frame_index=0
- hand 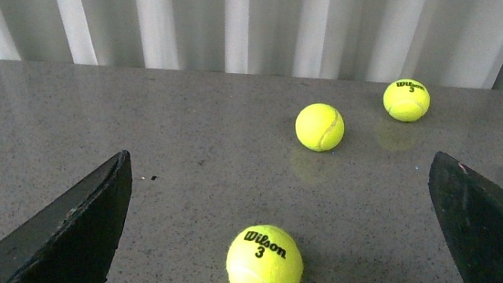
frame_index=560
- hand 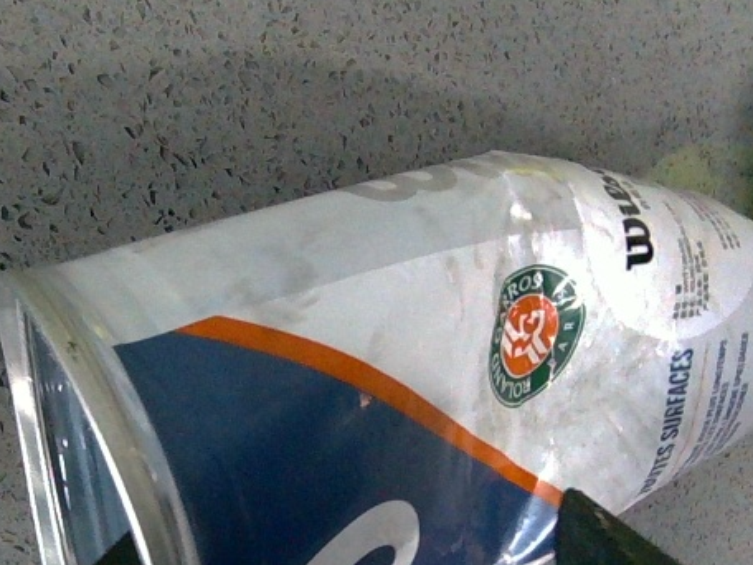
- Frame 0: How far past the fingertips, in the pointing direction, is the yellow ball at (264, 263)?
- About 11.3cm
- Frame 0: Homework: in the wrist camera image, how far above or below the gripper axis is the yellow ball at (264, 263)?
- 20.7cm down
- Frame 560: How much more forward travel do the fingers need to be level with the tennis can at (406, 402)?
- About 0.6cm
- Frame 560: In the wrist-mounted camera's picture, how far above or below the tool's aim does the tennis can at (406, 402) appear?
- 1.7cm up
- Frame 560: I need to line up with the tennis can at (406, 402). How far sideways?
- 0.6cm to the right
